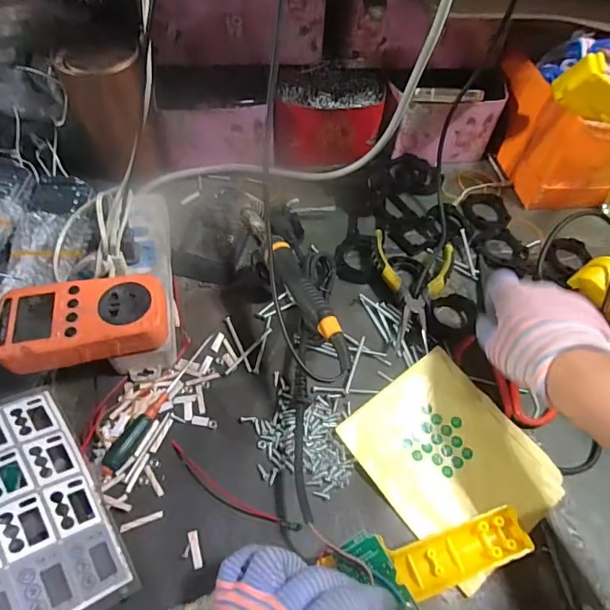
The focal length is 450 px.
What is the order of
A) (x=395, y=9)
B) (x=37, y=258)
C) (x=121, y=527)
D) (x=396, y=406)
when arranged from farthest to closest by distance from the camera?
(x=395, y=9) → (x=37, y=258) → (x=396, y=406) → (x=121, y=527)

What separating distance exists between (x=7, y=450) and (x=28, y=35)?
420 mm

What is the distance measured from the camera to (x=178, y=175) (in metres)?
0.522

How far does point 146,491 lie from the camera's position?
353 mm

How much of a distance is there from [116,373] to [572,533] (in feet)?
1.324

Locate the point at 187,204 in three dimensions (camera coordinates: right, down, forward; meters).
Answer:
(-0.137, -0.117, 0.523)

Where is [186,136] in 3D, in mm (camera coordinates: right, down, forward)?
(-135, -192, 511)

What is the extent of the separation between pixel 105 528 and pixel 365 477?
0.201 metres

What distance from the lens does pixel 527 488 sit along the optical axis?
36.7cm

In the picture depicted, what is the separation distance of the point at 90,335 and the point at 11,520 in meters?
0.135

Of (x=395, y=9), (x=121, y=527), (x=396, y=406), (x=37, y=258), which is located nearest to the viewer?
(x=121, y=527)

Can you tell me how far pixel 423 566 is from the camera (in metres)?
0.322

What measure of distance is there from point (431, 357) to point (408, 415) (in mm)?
59

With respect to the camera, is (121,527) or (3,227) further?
(3,227)

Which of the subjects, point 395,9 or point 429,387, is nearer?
point 429,387

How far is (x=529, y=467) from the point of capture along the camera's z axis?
14.77 inches

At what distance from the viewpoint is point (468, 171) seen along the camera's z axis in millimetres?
603

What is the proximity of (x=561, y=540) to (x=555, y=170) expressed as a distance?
0.394 m

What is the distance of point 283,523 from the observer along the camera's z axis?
0.349 m

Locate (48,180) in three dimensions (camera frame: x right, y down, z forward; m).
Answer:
(-0.286, -0.139, 0.500)

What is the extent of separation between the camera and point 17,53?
48.1 centimetres

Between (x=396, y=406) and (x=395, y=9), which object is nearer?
(x=396, y=406)

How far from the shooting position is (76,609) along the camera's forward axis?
286mm
